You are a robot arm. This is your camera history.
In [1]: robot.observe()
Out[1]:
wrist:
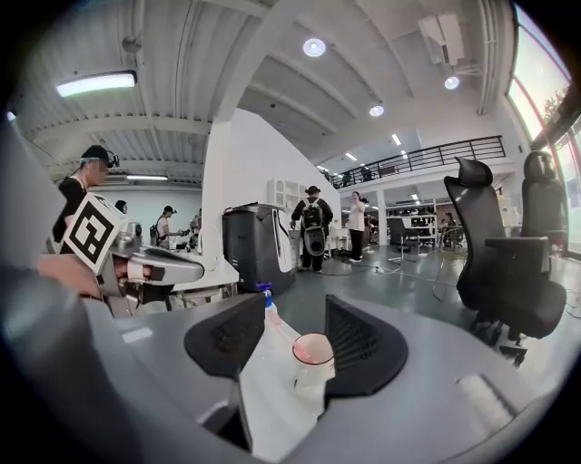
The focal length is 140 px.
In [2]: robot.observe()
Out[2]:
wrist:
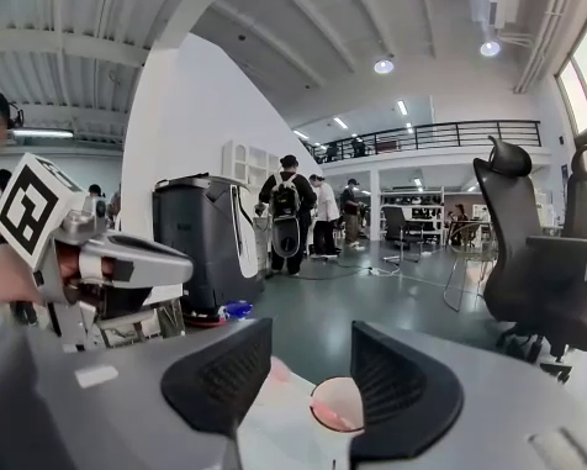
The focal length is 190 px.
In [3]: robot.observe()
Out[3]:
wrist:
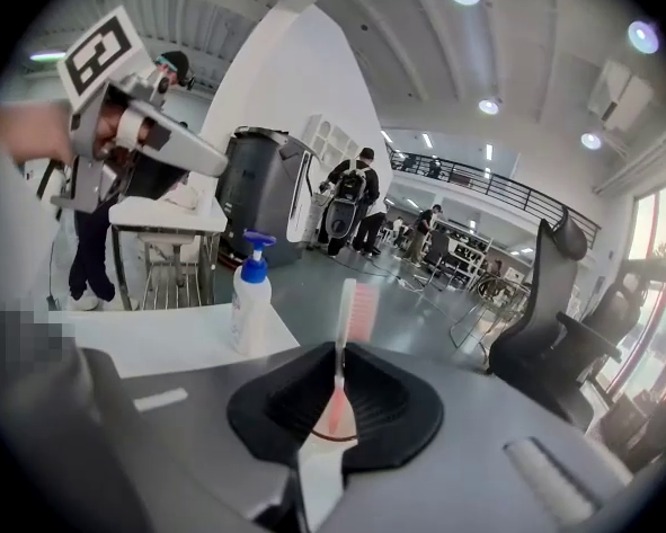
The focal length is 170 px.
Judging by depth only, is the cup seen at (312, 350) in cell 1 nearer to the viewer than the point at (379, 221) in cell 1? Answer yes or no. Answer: yes
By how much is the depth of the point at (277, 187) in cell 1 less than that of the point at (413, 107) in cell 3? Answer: 1.63m
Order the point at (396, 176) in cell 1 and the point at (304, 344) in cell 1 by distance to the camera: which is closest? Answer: the point at (304, 344) in cell 1
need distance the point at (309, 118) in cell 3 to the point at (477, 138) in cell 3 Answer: 5.67m
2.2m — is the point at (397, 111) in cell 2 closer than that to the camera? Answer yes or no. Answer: no
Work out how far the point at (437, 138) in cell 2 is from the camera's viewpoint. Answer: 4.28m
